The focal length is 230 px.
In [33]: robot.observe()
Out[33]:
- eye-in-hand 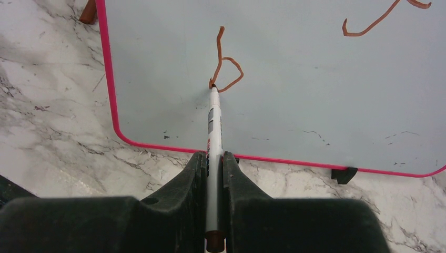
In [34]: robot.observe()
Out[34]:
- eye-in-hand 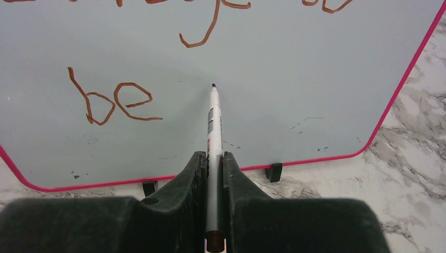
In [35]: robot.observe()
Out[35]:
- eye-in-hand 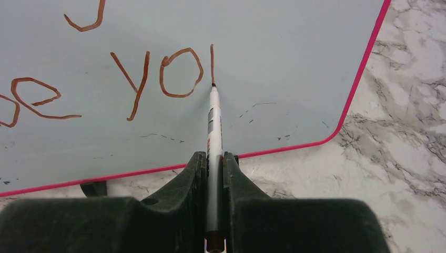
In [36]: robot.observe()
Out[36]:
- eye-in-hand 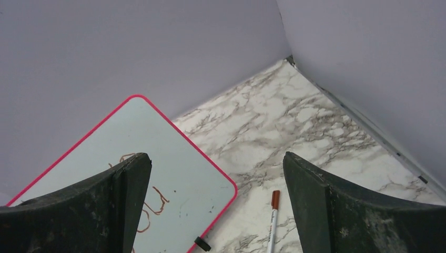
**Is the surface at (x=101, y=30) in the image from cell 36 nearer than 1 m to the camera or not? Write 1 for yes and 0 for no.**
1

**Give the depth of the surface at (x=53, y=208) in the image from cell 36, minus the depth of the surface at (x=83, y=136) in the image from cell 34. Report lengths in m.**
-0.158 m.

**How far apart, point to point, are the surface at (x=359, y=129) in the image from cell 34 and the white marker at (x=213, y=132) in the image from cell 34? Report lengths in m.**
Approximately 0.220 m.

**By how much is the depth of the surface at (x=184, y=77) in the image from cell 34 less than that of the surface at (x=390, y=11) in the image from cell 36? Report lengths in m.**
0.113 m.

